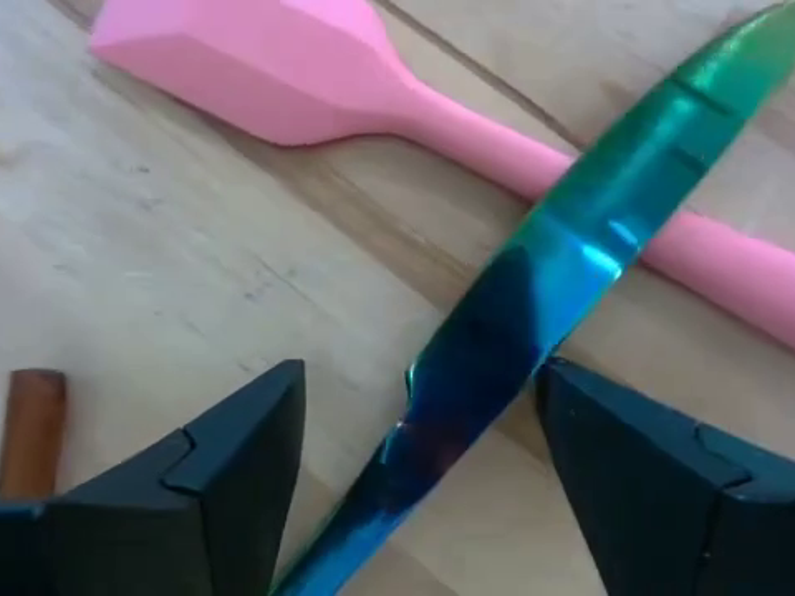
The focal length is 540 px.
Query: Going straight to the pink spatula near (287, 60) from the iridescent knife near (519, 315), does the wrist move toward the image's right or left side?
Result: Left.
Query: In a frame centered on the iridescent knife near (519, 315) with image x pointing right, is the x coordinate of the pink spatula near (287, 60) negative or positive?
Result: Negative.
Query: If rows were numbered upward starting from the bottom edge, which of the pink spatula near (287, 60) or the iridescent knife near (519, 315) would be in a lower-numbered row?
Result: The iridescent knife.
